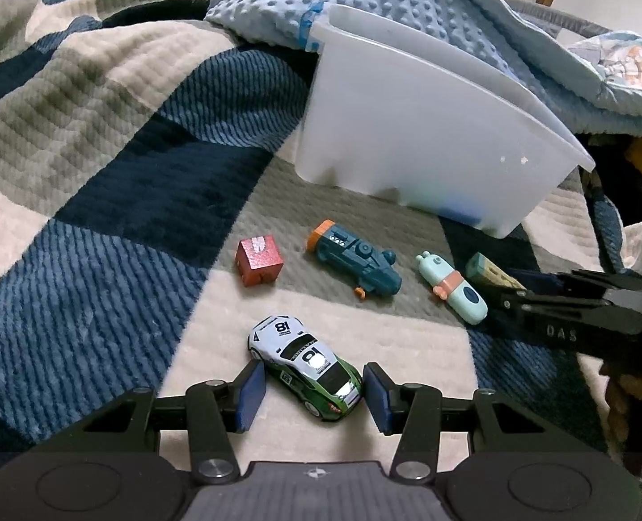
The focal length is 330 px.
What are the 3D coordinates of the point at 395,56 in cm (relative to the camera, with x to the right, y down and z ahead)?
(4.9, -13.5, 18.5)

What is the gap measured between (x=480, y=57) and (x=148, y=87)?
38.6 centimetres

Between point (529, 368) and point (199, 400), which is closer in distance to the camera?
point (199, 400)

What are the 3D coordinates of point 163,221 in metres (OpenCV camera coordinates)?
(-0.105, -0.028, 0.205)

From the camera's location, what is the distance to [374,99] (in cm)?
22.1

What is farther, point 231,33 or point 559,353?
point 231,33

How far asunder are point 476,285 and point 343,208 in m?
0.123

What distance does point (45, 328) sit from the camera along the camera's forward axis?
4.96 inches

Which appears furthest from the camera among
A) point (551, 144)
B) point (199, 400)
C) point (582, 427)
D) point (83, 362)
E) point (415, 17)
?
point (415, 17)

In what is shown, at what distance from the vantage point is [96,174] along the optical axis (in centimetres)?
22.4

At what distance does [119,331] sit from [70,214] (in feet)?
0.372

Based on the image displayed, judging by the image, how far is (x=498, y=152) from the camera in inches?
9.49

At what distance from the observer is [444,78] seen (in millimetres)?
192

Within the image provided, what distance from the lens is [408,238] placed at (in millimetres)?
268

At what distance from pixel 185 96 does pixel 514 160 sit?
12.08 inches

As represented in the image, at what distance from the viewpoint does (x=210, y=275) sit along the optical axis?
18.7 centimetres

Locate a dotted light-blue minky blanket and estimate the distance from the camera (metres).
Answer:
(381,12), 0.306 metres

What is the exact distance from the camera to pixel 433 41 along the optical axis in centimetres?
30.8

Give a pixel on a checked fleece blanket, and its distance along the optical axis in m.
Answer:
[89,165], 0.227 m
